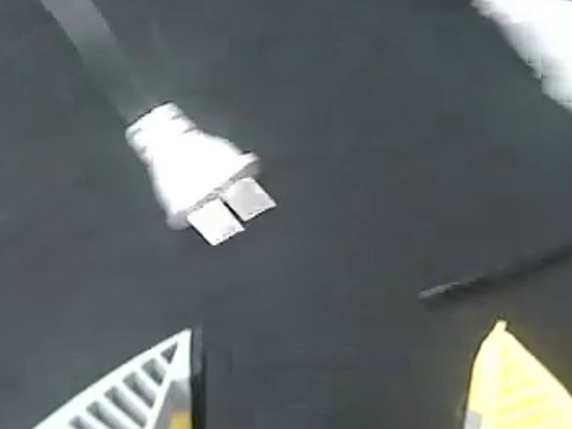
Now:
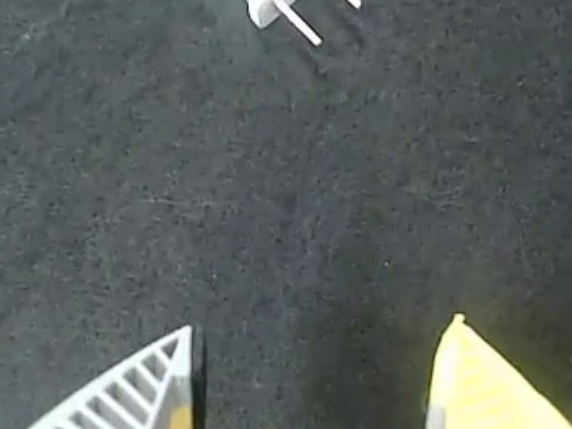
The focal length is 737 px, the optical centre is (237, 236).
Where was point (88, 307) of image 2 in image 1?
out of view
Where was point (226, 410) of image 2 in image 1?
out of view
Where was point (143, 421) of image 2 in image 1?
on the gripper
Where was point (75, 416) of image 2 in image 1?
on the gripper
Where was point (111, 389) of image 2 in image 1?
on the gripper
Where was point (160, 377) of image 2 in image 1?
on the gripper
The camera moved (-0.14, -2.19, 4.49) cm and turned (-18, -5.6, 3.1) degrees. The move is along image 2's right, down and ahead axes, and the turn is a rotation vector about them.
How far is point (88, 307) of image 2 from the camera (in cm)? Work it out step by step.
In image 1: out of view, so can't triangulate
Estimated depth ≈ 17.2 cm
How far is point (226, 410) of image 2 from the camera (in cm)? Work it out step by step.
In image 1: out of view, so can't triangulate
Estimated depth ≈ 16.8 cm
